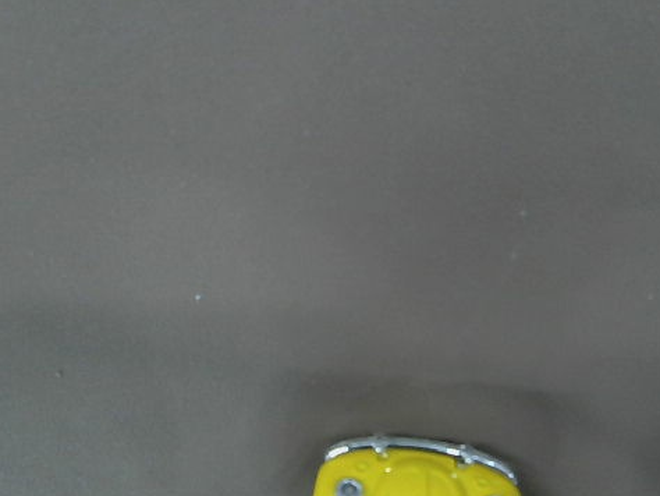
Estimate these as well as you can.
* **range the spot at (166, 408) to the spot at (269, 63) (centimetres):** 8.4
* **the spot at (166, 408)-the spot at (146, 22) closer to camera:** spot at (146, 22)
* **camera-to-spot at (347, 204) distance (centimetres):** 14.2
* **real distance the spot at (657, 406) to the spot at (347, 204) (centimetres):** 8.8
